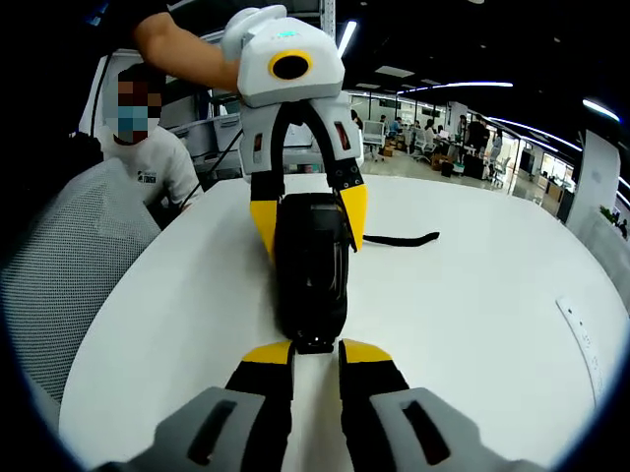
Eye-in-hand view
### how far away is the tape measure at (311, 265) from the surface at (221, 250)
About 16.2 cm.

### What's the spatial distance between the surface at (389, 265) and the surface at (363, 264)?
About 2.7 cm.

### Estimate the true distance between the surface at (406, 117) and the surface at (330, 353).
About 652.9 cm.

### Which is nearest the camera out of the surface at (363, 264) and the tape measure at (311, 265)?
The tape measure at (311, 265).

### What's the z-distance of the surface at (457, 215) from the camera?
About 31.3 cm.

